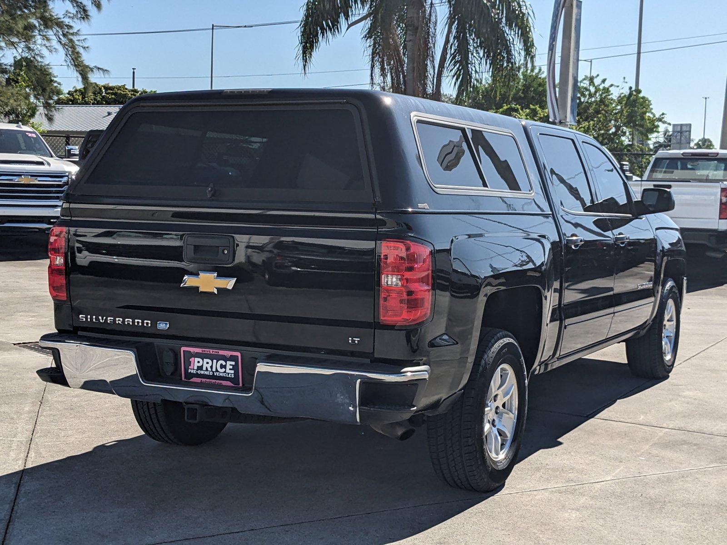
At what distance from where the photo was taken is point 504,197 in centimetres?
493

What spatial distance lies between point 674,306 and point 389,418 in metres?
4.66

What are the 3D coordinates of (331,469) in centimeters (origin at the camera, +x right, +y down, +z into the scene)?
(-18, 110, 503)

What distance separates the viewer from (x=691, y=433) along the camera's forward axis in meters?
5.86

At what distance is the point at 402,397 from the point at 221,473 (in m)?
1.53

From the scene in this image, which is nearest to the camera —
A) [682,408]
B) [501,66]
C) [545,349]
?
[545,349]

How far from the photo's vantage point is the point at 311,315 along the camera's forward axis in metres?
3.98

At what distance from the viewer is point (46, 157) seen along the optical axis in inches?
658

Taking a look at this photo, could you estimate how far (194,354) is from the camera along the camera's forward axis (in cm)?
421

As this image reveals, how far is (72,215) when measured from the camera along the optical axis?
15.0ft

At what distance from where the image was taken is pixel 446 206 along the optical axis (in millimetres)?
4223

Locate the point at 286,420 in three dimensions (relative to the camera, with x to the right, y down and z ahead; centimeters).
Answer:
(-39, 74, 449)

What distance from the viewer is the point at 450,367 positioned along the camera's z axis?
4125 mm

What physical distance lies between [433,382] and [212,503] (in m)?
1.33

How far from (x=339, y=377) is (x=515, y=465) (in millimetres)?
1799

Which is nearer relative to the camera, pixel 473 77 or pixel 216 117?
pixel 216 117

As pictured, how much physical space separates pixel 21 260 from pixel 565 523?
43.3 ft

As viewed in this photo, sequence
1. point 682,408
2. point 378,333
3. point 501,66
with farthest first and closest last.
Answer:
point 501,66 → point 682,408 → point 378,333

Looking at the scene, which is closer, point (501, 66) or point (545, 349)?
point (545, 349)

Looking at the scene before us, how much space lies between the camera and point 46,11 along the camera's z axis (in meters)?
27.6

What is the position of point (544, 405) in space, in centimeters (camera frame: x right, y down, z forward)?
(132, 97, 659)

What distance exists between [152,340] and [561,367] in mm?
4783

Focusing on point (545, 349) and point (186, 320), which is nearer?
point (186, 320)
